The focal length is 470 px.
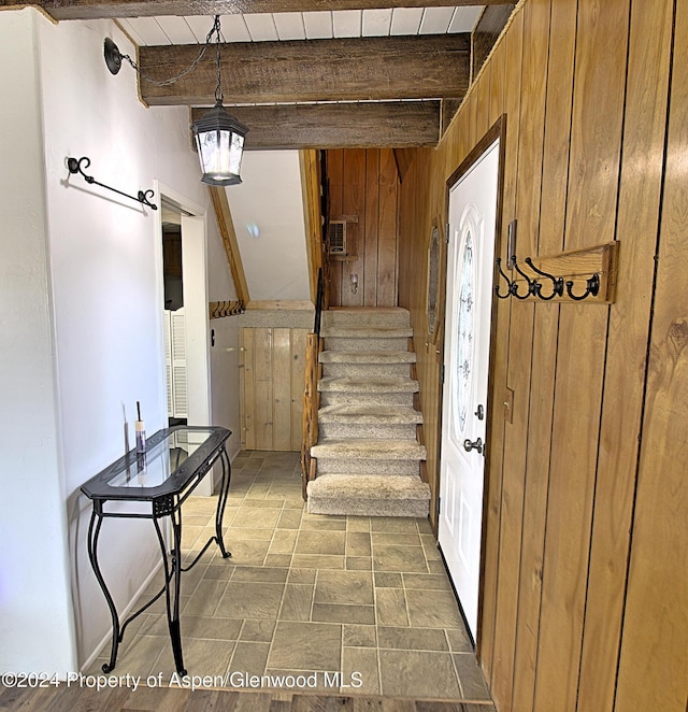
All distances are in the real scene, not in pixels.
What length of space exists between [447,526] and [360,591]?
63 centimetres

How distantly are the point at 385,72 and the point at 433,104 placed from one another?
0.85 meters

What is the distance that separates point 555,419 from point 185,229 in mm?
3114

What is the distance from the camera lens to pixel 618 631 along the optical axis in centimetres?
100

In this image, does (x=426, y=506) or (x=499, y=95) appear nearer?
(x=499, y=95)

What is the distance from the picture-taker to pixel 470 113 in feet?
7.50

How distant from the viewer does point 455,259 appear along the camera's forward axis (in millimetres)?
2633

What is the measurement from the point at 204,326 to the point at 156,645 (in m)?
2.23

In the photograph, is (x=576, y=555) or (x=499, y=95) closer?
(x=576, y=555)

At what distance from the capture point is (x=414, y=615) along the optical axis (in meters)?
2.38

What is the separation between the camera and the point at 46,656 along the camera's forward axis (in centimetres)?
193

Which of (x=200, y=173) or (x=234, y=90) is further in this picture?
(x=200, y=173)

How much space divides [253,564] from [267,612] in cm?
47

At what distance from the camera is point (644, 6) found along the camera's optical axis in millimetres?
923

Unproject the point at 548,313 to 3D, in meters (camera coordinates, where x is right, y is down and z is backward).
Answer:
(0.60, -0.12, -1.37)

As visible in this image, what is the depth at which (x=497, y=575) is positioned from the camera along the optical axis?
1812mm

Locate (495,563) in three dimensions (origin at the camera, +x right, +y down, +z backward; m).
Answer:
(0.59, 0.81, -1.84)

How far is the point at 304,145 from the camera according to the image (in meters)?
3.05

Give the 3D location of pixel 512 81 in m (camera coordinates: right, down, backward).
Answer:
(0.61, -0.99, -1.69)

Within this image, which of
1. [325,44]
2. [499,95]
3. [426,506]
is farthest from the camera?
[426,506]

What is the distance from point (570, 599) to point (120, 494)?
1.63 metres

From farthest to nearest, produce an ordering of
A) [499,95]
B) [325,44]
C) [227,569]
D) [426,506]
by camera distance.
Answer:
[426,506]
[227,569]
[325,44]
[499,95]

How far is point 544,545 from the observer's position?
137cm
